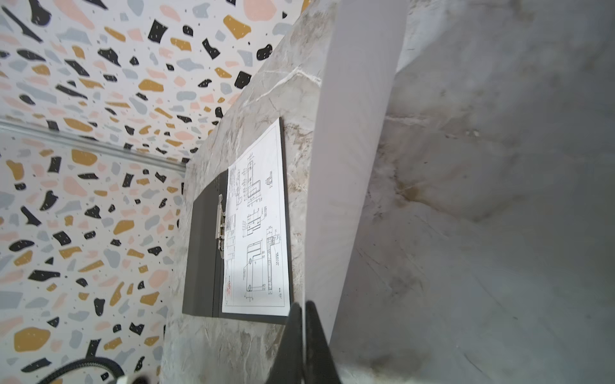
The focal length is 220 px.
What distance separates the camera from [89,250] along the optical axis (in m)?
0.68

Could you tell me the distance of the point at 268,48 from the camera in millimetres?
496

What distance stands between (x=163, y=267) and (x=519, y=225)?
0.96 metres

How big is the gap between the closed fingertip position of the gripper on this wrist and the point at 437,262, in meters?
0.13

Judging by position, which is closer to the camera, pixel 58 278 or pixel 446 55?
pixel 446 55

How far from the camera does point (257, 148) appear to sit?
0.43 metres

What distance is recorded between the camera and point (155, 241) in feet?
2.62

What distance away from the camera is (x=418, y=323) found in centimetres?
16.9

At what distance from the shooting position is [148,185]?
83.1 cm

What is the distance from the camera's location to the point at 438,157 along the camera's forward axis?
0.591 ft

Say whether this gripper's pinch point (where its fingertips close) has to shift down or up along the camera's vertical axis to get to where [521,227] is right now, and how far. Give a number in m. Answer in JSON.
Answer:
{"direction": "up", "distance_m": 0.028}

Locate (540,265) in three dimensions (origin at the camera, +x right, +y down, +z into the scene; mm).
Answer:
(141, 42, 128)

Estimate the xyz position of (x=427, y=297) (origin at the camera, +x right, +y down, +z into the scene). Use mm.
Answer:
(97, 79, 168)

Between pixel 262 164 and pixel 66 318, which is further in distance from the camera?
pixel 66 318

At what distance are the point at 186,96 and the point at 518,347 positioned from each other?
74.0cm

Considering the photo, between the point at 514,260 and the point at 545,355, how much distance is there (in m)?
0.05

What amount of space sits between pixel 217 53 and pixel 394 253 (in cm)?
54.5

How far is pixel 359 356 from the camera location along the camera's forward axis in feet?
0.65

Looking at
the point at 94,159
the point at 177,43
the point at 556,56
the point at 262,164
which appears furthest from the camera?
the point at 94,159

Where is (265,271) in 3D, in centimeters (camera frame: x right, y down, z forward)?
(-5.9, 11.8, 33.4)

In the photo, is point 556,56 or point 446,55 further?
point 446,55

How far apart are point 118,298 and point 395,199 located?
900mm

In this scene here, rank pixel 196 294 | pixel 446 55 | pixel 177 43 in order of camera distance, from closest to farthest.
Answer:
pixel 446 55, pixel 177 43, pixel 196 294

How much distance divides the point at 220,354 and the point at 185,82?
593 mm

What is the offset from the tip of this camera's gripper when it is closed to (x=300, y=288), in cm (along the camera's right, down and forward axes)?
(-0.3, 6.6, 17.8)

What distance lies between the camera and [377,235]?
0.21 metres

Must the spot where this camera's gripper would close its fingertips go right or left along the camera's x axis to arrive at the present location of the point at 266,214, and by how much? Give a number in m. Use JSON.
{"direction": "left", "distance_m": 0.061}
